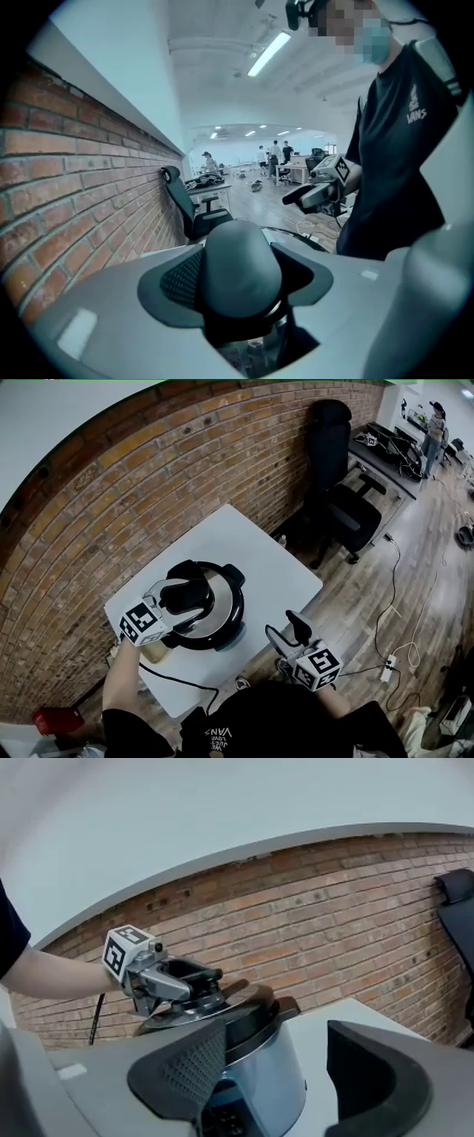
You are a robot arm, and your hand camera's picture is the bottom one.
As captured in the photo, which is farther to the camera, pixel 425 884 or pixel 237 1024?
pixel 425 884

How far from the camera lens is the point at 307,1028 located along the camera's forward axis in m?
0.530

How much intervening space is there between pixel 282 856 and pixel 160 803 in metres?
0.626

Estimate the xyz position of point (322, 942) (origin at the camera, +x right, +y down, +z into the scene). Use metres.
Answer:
(0.342, -0.019, 0.641)

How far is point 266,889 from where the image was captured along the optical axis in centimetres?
68.7

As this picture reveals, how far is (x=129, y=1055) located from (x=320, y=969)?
2.276 feet

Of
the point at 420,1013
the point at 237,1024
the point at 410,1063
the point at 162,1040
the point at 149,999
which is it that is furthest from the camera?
the point at 420,1013

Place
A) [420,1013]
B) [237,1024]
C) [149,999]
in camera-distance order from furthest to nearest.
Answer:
[420,1013] → [149,999] → [237,1024]

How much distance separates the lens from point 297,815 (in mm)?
538

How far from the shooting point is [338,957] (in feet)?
2.058

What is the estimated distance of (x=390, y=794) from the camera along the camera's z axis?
1.489 feet

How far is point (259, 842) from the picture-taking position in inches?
22.54

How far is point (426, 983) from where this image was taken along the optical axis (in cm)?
53.7

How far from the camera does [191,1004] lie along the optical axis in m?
0.267

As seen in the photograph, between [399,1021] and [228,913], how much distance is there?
0.937 metres

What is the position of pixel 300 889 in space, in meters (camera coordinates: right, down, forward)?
(0.259, -0.242, 0.661)

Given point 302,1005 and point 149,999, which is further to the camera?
point 302,1005

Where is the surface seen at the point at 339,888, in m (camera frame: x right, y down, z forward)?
(0.433, -0.254, 0.631)

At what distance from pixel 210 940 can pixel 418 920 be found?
0.983 meters

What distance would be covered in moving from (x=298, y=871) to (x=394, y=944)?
549mm

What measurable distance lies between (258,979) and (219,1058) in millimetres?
595

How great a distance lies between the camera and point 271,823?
0.555m

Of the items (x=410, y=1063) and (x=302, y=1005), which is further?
(x=302, y=1005)
